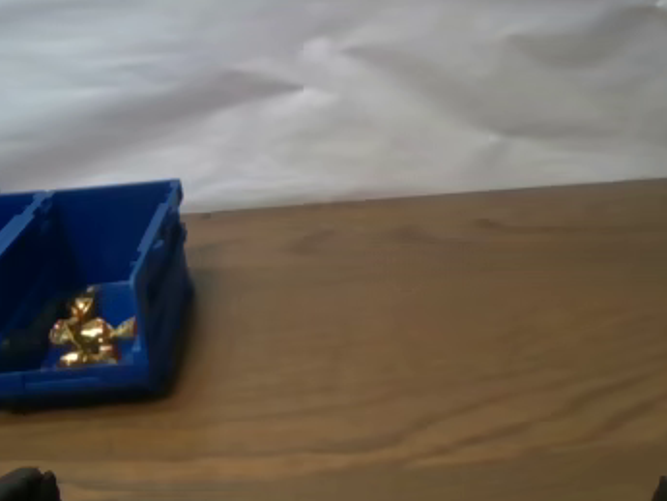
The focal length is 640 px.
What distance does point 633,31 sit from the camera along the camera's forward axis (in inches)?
22.15

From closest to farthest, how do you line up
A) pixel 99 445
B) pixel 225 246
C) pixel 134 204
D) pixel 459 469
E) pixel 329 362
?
pixel 459 469 → pixel 99 445 → pixel 329 362 → pixel 134 204 → pixel 225 246

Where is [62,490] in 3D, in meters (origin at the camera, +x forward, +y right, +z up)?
(0.322, -0.138, -0.123)

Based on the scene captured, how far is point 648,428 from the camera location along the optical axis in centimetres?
32.9

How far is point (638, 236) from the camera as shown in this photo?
1.711 feet

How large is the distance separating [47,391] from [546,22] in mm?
486

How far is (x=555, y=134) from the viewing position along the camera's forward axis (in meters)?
0.604

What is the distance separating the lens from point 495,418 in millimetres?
346

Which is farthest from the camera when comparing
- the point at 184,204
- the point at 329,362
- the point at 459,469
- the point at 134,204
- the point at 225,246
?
the point at 184,204

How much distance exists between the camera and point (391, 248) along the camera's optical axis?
532 mm

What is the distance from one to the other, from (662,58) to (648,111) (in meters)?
0.049

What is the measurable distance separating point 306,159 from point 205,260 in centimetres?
14.0

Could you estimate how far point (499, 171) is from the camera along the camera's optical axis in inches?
24.34

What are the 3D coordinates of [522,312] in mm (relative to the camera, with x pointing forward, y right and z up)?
(435, 133, -43)

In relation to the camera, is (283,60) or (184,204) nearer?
(283,60)

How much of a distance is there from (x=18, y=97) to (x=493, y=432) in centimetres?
48.1

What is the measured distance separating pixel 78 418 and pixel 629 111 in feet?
1.770

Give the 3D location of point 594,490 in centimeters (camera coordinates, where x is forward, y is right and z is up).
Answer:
(29.6, 12.7, -11.7)

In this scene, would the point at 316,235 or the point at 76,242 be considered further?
the point at 316,235

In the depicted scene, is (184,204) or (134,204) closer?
(134,204)

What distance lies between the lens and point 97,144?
584mm

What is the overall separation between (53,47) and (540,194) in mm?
453

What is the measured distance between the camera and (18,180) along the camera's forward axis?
0.597 m
